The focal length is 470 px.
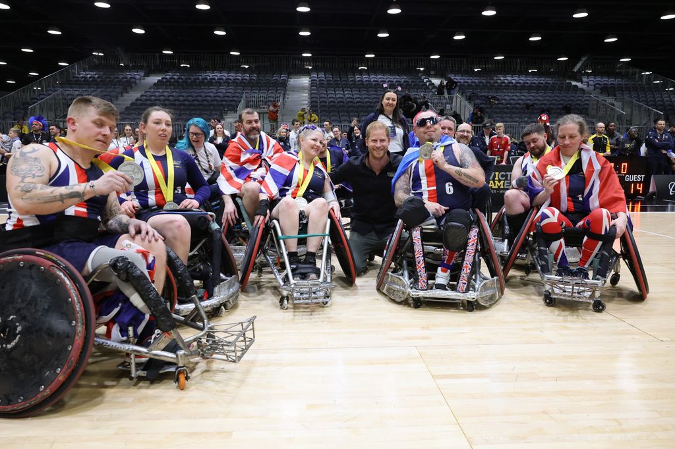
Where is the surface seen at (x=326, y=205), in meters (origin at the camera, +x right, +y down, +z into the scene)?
(-0.09, -0.16, 3.87)

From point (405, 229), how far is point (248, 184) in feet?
5.09

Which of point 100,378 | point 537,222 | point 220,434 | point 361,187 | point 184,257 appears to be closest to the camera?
point 220,434

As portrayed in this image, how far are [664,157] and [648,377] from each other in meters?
9.97

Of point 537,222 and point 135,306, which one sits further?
point 537,222

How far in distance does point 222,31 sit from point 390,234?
650 inches

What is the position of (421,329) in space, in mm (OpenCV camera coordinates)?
(554, 693, 3107)

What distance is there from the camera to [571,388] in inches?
89.4

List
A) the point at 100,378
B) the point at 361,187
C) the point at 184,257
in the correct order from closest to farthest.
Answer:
1. the point at 100,378
2. the point at 184,257
3. the point at 361,187

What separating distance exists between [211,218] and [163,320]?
1.32m

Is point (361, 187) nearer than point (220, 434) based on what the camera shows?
No

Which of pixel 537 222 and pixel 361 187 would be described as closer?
pixel 537 222

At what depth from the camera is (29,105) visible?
601 inches

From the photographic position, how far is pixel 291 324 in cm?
323

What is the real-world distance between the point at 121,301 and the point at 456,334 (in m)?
1.98

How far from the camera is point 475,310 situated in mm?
3514

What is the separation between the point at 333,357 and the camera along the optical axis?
266cm

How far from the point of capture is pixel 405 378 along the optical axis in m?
2.38

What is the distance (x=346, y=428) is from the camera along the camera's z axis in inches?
76.2

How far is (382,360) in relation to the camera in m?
2.61

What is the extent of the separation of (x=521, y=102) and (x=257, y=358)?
16.1m

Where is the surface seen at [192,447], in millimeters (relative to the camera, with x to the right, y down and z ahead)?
(-550, 848, 1791)

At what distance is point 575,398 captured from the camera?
2.17m
